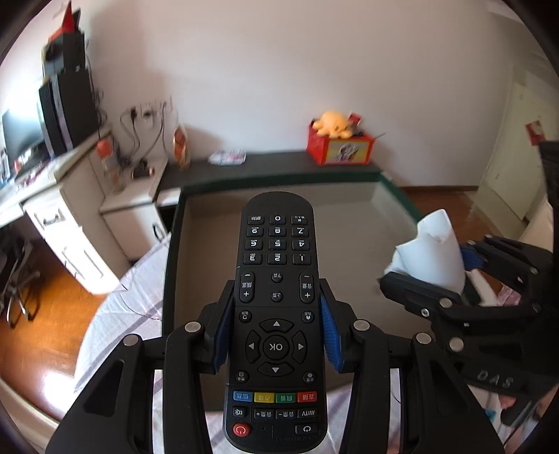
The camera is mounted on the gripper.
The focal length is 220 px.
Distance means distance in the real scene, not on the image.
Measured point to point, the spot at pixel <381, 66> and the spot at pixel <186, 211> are 1.394 m apart.
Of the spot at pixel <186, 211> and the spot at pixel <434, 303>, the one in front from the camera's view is the spot at pixel <434, 303>.
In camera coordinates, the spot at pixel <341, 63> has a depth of 0.883 m.
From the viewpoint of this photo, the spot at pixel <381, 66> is 0.902 m away.
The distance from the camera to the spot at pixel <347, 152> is 1.063 m.
